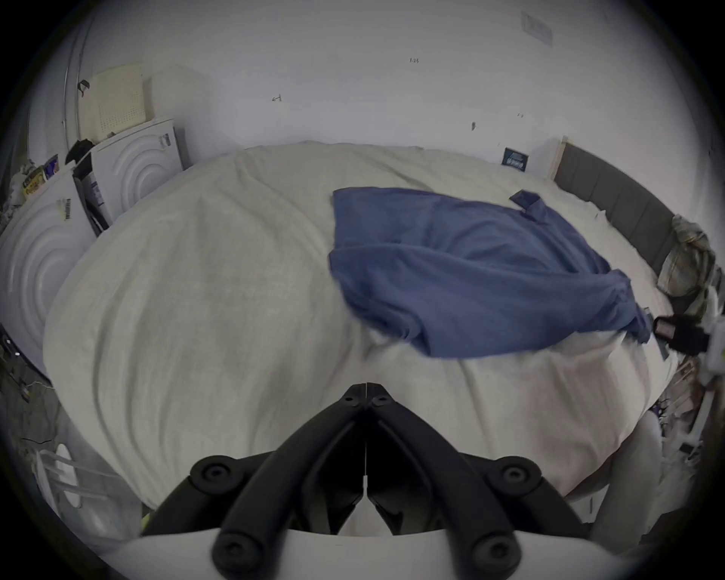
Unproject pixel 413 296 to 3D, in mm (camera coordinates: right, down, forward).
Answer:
(47, 6, 198)

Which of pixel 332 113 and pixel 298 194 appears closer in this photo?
pixel 298 194

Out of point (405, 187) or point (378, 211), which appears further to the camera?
point (405, 187)

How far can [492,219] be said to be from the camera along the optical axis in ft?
1.09

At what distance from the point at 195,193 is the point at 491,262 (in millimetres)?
656

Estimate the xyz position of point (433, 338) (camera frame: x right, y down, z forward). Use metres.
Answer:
(0.059, 0.041, 0.173)

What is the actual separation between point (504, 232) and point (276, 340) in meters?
0.38

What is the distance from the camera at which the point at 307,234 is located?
10.90 inches

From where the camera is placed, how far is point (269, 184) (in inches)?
16.03

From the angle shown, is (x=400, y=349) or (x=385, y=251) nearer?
(x=400, y=349)

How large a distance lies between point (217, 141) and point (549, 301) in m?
1.48

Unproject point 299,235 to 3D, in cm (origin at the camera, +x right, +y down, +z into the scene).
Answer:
(-8.5, -7.4, 27.5)

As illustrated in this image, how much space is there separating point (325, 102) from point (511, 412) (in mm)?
1201

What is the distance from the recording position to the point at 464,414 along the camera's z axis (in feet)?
0.46

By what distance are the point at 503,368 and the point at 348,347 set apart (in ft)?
0.48

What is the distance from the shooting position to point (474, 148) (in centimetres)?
86.9

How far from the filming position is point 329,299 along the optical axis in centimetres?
20.7

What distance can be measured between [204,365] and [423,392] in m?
0.19

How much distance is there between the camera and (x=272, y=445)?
4.67 inches

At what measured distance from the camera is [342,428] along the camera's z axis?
6.9 centimetres

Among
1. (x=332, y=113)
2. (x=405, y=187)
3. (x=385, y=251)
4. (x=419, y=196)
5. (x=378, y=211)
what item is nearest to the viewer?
(x=385, y=251)

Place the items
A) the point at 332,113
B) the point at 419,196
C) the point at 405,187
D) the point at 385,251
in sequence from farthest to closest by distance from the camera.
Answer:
the point at 332,113, the point at 405,187, the point at 419,196, the point at 385,251

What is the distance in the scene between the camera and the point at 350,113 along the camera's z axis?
0.79 m
